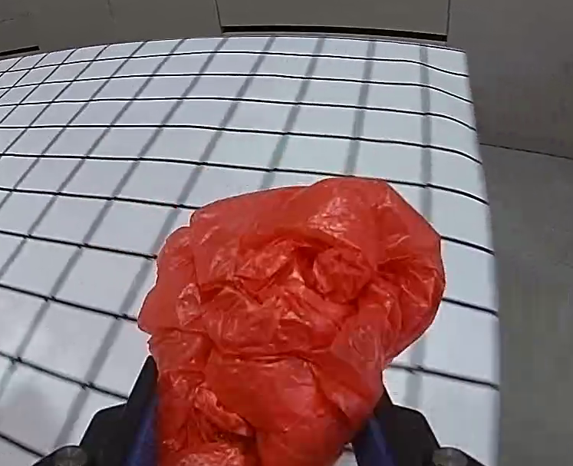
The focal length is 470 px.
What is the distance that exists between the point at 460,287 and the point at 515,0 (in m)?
1.398

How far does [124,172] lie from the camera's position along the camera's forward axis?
293mm

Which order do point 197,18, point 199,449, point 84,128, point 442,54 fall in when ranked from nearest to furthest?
point 199,449, point 84,128, point 442,54, point 197,18

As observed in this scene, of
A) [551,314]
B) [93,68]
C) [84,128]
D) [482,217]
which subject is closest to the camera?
[482,217]

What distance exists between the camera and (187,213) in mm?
260

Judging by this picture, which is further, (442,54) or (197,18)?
(197,18)

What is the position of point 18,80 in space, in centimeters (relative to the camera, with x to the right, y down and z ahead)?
(-28.9, -17.0, 43.7)

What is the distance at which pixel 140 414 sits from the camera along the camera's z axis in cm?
8.5

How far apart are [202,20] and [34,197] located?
1.441 meters

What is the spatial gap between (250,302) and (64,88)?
1.290ft

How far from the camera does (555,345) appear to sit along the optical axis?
108.6cm

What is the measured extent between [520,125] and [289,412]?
173.5cm

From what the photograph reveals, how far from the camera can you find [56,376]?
0.631 feet

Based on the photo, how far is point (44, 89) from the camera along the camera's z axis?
0.405 meters

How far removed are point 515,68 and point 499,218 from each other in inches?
20.03

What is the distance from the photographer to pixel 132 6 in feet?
4.995

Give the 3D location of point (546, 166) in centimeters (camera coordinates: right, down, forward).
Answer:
(96.7, -24.9, 155.5)

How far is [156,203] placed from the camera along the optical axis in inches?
10.55

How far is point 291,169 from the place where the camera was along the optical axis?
11.01 inches

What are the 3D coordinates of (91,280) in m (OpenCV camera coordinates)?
(-0.101, 0.025, 0.231)

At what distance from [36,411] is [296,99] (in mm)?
264

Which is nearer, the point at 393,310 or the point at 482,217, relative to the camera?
the point at 393,310
